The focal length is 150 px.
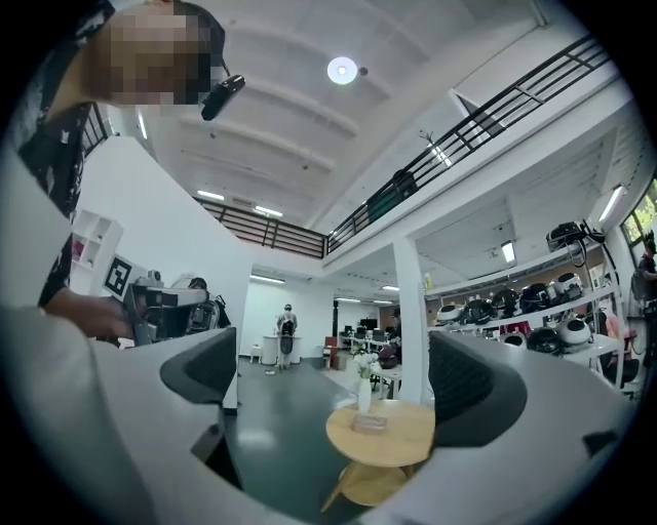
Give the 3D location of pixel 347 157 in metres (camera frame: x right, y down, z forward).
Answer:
(0.586, -3.195, 4.340)

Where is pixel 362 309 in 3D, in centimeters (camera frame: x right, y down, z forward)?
(161.1, 236.7, 705.3)

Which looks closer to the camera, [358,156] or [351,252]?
[351,252]

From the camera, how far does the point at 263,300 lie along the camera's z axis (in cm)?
416.1

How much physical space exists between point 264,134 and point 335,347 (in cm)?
700.8

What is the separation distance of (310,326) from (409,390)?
11.669 feet

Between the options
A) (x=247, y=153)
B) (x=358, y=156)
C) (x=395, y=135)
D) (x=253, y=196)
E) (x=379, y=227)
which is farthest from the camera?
(x=253, y=196)

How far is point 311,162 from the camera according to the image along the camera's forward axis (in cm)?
484.3

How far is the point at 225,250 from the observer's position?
1655 millimetres

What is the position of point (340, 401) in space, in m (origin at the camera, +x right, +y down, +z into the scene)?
(0.188, 2.330, 2.008)

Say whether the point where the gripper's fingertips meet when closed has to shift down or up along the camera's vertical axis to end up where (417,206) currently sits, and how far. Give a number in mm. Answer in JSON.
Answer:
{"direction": "up", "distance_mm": 751}

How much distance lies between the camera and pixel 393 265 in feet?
11.780

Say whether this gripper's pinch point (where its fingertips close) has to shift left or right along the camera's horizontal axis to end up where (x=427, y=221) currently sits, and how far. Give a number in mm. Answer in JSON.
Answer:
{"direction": "right", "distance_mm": 1238}

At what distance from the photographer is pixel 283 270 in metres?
3.621

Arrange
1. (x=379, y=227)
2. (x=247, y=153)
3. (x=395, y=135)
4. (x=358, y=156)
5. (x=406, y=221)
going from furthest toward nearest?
(x=247, y=153), (x=358, y=156), (x=395, y=135), (x=379, y=227), (x=406, y=221)

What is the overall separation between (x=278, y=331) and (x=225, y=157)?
6.185 metres

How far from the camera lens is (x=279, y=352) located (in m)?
3.436

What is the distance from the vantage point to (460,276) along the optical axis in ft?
13.229

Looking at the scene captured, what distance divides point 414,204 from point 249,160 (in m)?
5.663

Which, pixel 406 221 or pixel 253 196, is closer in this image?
pixel 406 221

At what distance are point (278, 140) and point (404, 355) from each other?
605.2 centimetres

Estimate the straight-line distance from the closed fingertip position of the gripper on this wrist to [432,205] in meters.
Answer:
2.163

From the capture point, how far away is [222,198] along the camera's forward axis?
222.85 inches

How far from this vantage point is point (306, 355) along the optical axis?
4208mm

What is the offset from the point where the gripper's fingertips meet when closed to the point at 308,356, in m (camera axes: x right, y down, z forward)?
(-0.605, 2.886, 4.115)

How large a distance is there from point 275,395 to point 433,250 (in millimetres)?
3954
